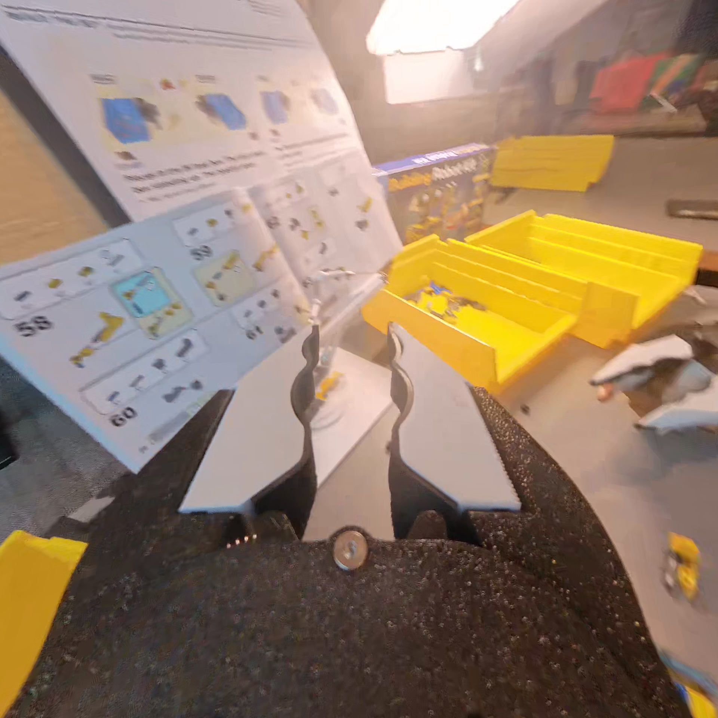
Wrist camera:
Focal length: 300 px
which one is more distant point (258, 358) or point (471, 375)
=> Point (471, 375).
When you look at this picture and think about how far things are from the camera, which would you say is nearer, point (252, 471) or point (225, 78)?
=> Point (252, 471).
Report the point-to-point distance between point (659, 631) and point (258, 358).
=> Approx. 37.5 centimetres.
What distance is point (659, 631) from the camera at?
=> Approx. 23.3 centimetres.
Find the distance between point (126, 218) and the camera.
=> Approx. 18.6 centimetres.
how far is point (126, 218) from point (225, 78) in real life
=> Approx. 15.3 centimetres.
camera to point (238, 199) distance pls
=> Approx. 22.2 centimetres.
